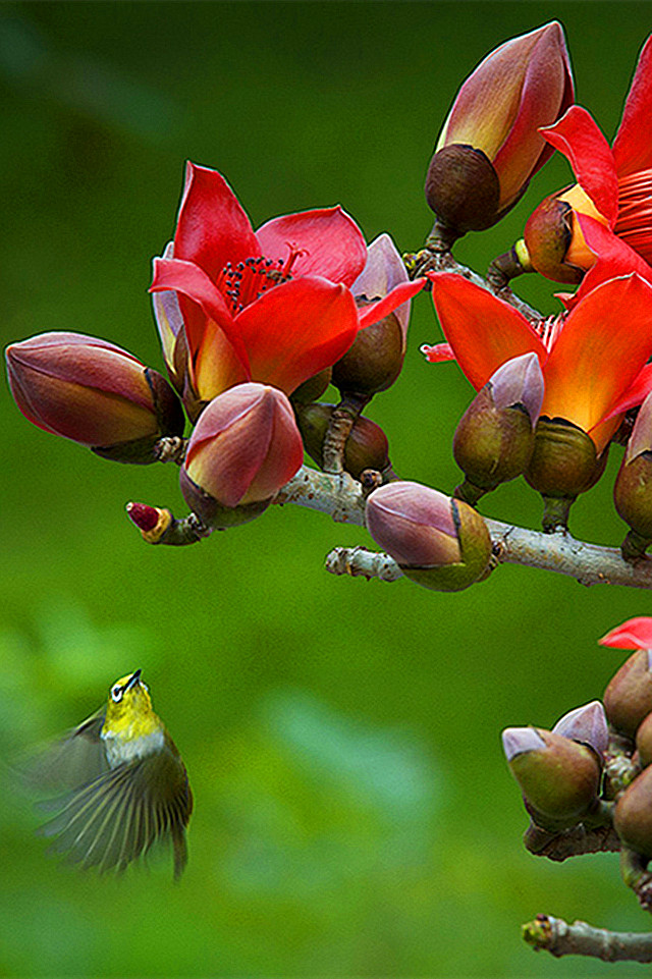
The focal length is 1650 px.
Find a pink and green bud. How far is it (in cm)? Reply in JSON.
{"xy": [499, 129], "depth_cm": 66.9}
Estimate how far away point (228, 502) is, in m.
0.589
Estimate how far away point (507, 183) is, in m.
0.681
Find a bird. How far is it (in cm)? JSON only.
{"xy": [116, 783], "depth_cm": 78.0}
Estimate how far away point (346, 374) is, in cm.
64.9
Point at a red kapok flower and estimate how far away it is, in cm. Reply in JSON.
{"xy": [257, 293], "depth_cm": 65.0}
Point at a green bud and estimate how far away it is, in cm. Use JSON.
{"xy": [499, 428], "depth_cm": 61.2}
